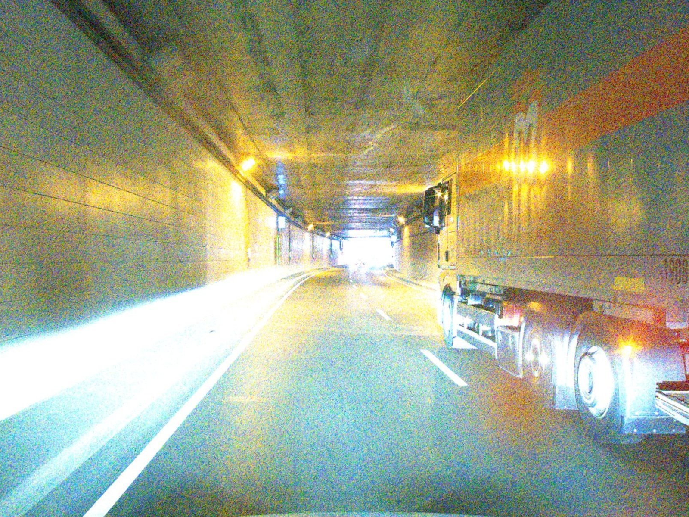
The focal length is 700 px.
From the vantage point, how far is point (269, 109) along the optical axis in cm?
1519

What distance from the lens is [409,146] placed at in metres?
20.8

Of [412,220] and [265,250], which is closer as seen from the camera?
[265,250]

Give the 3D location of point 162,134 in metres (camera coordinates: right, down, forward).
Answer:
(-2.97, -1.93, 11.29)

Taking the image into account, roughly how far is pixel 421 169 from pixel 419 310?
751 cm

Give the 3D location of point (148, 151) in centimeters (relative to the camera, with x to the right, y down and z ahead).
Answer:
(-293, -153, 1036)

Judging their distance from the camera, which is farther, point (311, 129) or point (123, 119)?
point (311, 129)

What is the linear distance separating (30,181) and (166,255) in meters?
5.51

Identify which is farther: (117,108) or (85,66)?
(117,108)

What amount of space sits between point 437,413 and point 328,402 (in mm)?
1208

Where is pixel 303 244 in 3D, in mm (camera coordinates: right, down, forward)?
(-3786, -1187, 63901)

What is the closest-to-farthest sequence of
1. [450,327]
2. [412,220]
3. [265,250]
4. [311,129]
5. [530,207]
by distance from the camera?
[530,207]
[450,327]
[311,129]
[265,250]
[412,220]

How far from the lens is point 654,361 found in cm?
534

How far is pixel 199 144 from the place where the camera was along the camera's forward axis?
14.8 metres

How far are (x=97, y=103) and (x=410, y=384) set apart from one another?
15.8ft

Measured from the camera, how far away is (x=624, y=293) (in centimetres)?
545

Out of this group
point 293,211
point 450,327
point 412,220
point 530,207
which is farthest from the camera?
point 412,220

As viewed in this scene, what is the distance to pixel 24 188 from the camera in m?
5.94

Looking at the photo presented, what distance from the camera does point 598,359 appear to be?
593 cm

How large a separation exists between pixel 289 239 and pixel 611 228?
44103mm

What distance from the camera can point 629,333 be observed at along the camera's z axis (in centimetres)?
549

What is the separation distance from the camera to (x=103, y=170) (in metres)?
8.15

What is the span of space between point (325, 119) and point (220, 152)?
274cm
